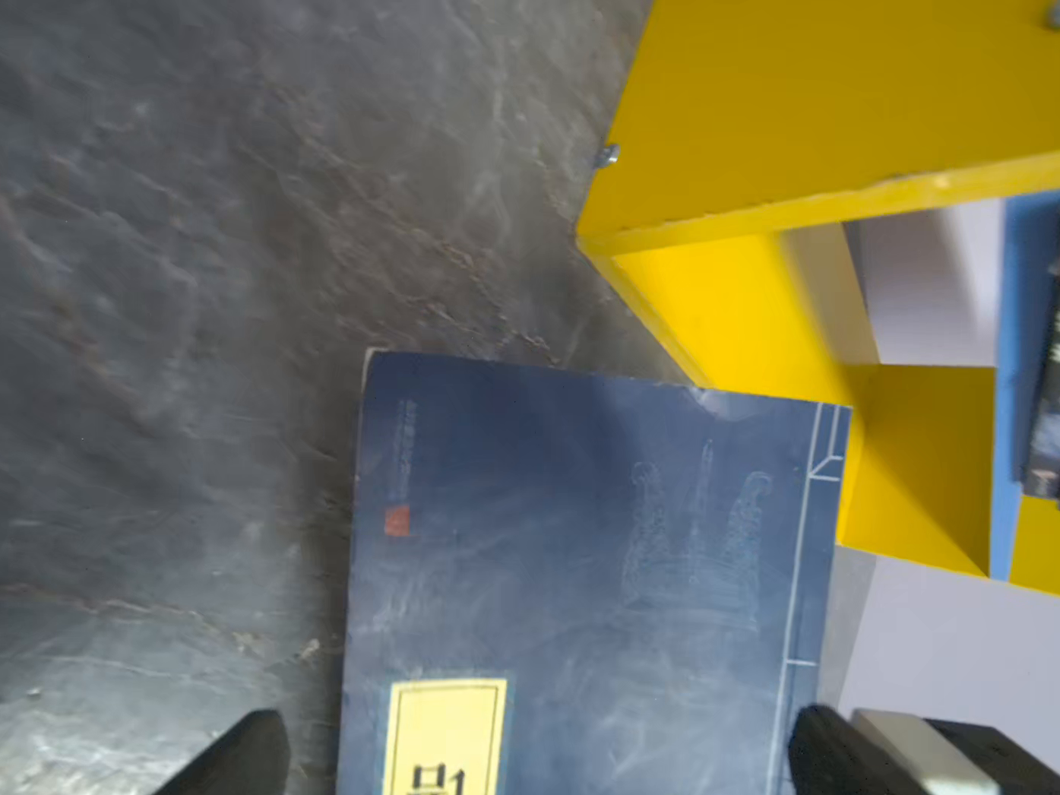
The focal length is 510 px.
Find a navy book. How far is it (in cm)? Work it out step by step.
Position in the image: (592, 527)
Endpoints: (347, 629), (816, 682)
Size in the image = √((816 - 347)² + (682 - 629)²) = 472 px
True size ≈ 12.9 cm
Distance = focal length × true size / size in the image = 510 × 12.9 / 472 = 13.9 cm
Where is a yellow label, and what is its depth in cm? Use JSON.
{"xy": [445, 717], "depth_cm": 13.2}
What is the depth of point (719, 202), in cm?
16.7
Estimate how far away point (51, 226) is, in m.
0.100
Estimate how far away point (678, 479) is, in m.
0.136
